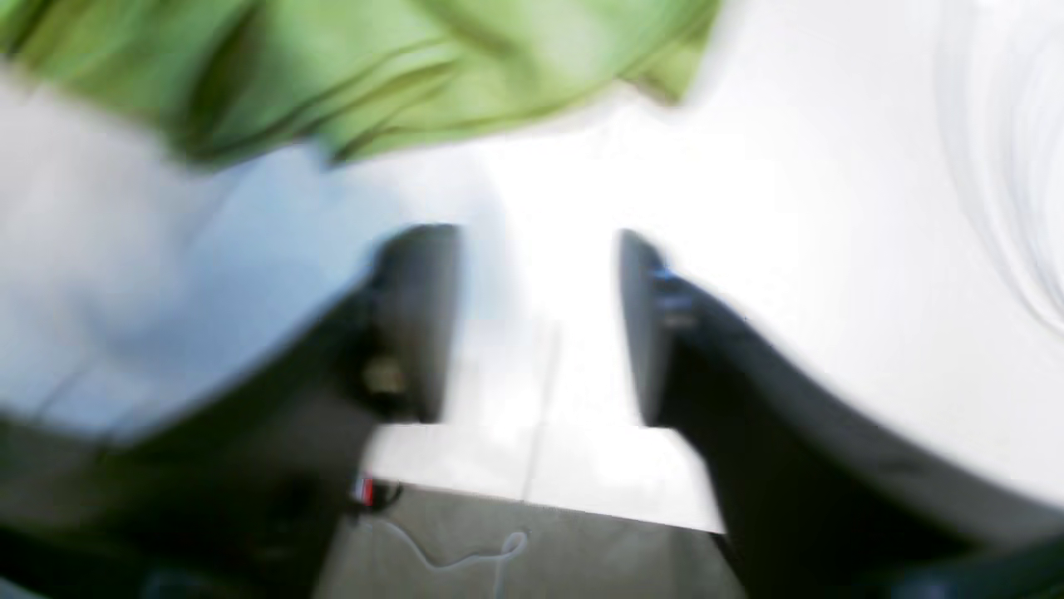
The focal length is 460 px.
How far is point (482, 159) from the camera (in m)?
0.180
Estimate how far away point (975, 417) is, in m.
0.222
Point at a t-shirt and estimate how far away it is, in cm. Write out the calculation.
Location: (374, 66)
Edge pixels: (50, 83), (690, 83)
Span in the image = 690 − 50 = 640 px
Actual span ≈ 24.0 cm
Distance = focal length × actual span / span in the image = 460 × 24.0 / 640 = 17.2 cm
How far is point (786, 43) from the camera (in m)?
0.189
